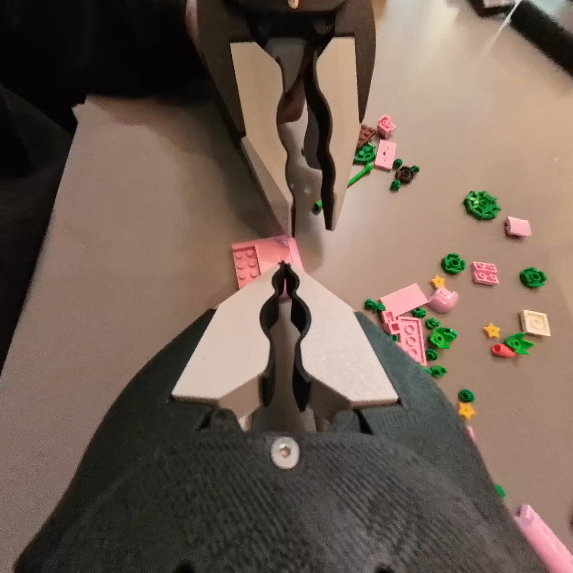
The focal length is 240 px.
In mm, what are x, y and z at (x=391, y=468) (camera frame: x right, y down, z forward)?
(21, 36, 48)

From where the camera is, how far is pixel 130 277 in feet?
0.557

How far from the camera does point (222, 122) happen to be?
228mm

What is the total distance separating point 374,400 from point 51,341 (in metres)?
0.193

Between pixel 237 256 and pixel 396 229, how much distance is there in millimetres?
131

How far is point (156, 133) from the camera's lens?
21.7cm

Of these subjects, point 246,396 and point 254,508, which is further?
point 246,396

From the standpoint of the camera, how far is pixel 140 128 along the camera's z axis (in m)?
0.218

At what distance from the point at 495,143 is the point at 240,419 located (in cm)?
33.3

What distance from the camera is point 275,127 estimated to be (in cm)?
13.6

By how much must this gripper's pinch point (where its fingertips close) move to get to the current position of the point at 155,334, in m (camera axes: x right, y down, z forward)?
(-0.086, 0.046, 0.005)

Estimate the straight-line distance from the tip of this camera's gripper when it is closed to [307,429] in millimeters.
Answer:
101

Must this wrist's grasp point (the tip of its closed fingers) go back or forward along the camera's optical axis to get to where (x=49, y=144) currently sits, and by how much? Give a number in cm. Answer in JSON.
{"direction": "forward", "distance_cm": 5.0}

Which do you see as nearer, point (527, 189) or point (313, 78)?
point (313, 78)

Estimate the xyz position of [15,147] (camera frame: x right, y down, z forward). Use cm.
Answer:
(-19.7, -10.1, 17.4)

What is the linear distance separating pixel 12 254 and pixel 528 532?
33.9 cm

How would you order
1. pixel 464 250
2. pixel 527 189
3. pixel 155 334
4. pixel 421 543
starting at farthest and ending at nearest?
pixel 527 189 > pixel 464 250 > pixel 155 334 > pixel 421 543

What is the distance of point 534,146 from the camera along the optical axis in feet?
0.793

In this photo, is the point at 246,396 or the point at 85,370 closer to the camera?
the point at 246,396

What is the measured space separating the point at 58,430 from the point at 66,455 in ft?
0.046

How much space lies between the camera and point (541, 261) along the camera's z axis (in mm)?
195

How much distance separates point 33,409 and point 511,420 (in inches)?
11.36

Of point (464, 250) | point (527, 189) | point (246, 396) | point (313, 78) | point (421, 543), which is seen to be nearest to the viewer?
point (421, 543)

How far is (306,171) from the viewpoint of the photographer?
0.213m

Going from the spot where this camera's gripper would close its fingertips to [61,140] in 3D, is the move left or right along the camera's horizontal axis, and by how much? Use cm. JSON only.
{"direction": "left", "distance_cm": 20.0}

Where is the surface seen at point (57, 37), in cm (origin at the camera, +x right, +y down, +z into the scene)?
(-19.1, -20.8, 20.1)

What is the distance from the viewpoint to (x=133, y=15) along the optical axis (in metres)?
0.189
